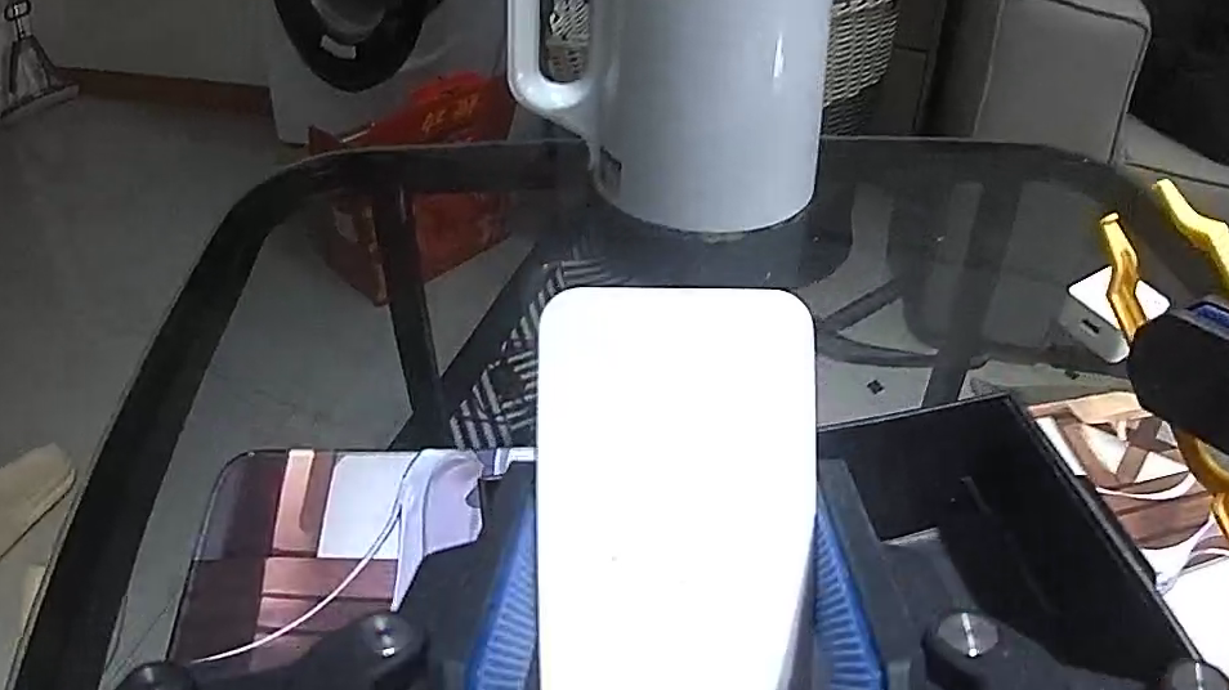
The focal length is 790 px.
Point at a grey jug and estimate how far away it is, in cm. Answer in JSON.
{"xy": [714, 26], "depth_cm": 40.8}
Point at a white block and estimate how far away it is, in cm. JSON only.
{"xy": [675, 528], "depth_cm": 9.6}
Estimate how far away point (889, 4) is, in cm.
101.7
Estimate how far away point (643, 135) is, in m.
0.454
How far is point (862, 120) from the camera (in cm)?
112.3
